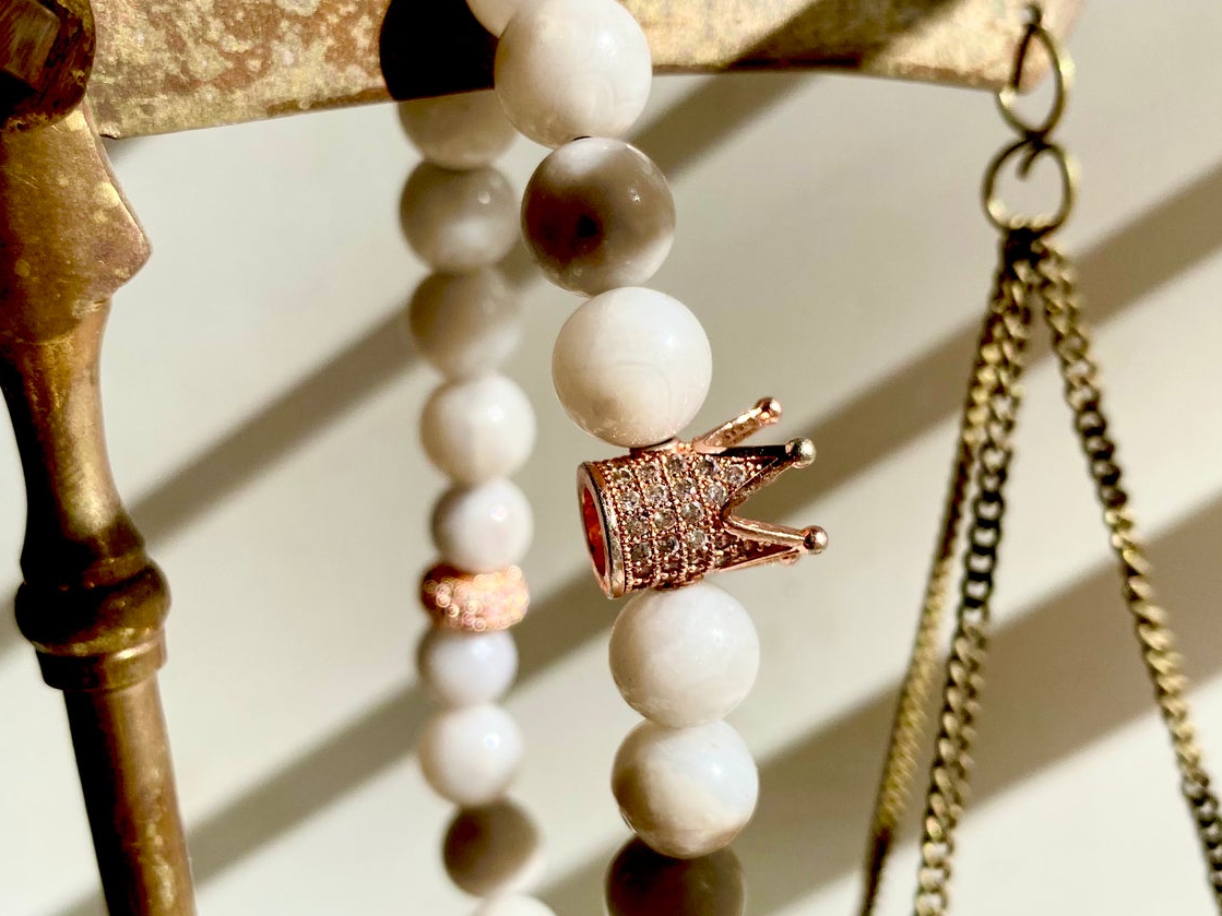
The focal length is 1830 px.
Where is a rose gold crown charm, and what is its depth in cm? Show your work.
Location: (688, 507)
Opposite edges: (588, 538), (810, 464)
Size in pixels = sqrt((810 - 588)^2 + (538 - 464)^2) = 234 px
Actual size: about 1.2 cm
Depth = focal length * actual size / size in pixels = 1830 * 1.2 / 234 = 9.4 cm
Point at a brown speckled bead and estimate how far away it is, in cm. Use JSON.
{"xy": [674, 902], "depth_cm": 10.3}
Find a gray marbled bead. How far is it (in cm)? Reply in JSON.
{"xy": [597, 216], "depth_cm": 9.4}
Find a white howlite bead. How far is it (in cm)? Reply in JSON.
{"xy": [631, 366], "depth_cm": 9.4}
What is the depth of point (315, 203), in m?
0.143
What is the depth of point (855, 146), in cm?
13.8
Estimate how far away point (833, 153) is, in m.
0.139
